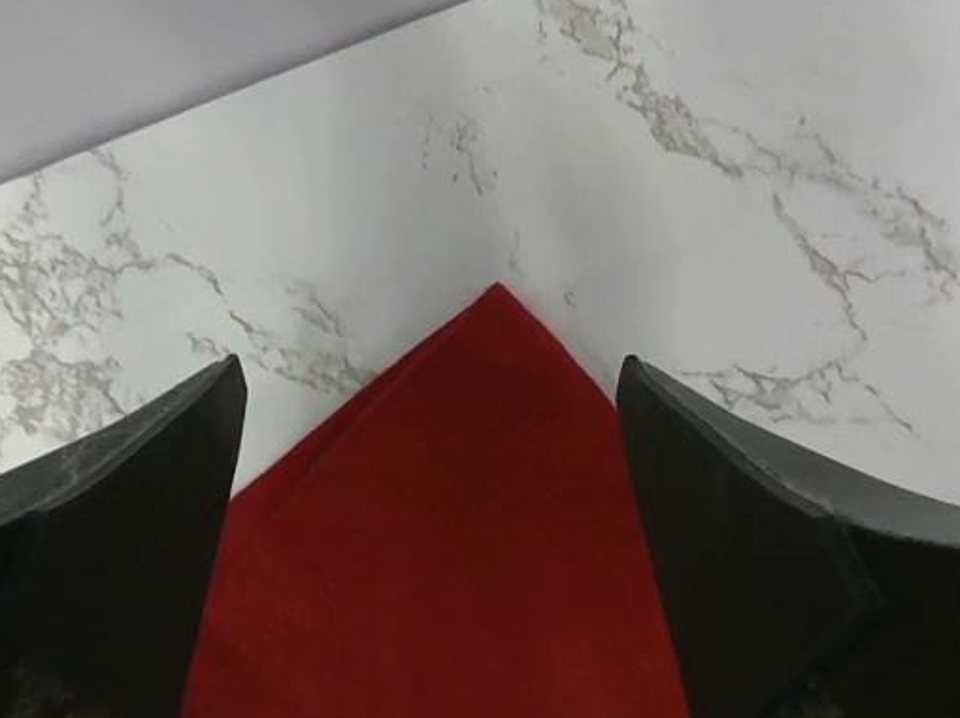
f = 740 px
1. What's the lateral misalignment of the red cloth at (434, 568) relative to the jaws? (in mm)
1 right
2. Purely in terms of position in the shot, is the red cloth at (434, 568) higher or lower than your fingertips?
lower
